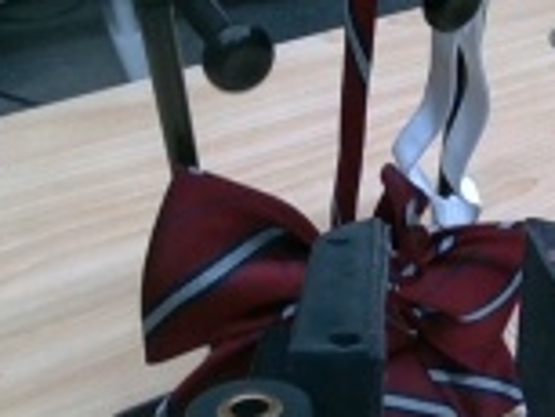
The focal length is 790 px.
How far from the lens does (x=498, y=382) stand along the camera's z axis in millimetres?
273

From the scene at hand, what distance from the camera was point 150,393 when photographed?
0.309 m

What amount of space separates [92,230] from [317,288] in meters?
0.305

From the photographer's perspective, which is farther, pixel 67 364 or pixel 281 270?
pixel 67 364

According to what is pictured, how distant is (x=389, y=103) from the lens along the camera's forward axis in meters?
0.440

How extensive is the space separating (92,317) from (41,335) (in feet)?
0.068

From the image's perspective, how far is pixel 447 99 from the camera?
0.680ft

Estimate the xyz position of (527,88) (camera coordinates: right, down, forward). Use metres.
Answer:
(0.144, -0.069, 0.442)

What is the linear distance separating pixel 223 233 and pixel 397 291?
0.183ft

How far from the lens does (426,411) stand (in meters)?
0.265

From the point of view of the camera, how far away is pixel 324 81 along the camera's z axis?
45.8cm

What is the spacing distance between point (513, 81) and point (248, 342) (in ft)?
0.930

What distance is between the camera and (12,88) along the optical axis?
1.666m

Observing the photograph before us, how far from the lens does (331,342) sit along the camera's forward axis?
0.077 metres

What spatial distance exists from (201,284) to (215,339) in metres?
0.023

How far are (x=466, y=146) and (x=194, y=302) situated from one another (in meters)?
0.087

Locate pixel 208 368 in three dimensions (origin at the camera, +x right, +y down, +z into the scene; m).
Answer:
(-0.020, 0.047, 0.234)

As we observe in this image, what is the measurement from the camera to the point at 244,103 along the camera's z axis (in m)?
0.446

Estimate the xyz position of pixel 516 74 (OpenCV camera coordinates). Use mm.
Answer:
(141, -79, 453)
